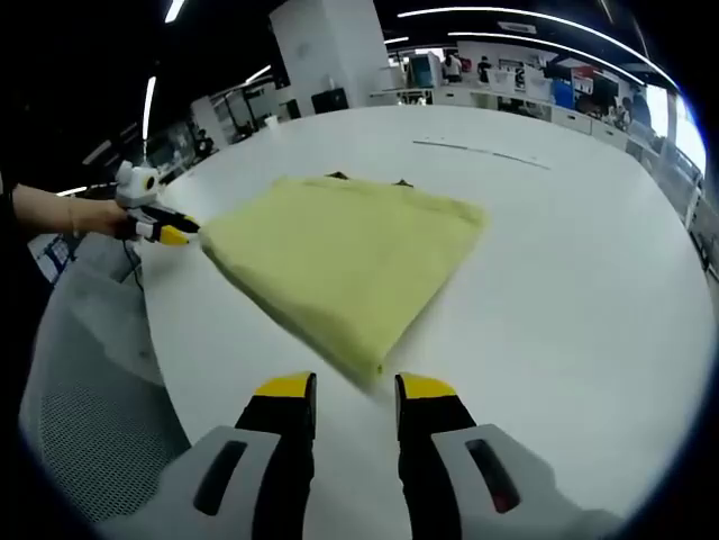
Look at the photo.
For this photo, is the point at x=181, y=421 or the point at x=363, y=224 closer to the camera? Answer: The point at x=181, y=421
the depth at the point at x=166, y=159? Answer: 411.6 centimeters
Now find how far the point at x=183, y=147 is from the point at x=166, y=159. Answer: 56.0 centimeters
